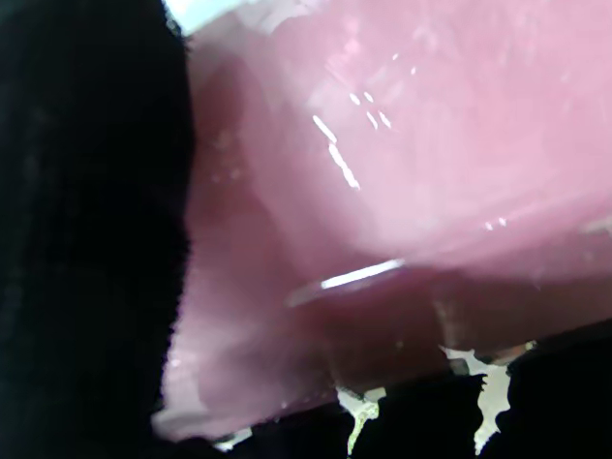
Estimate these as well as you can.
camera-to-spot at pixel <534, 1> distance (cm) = 6
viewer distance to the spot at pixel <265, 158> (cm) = 7
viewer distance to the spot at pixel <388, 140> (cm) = 7
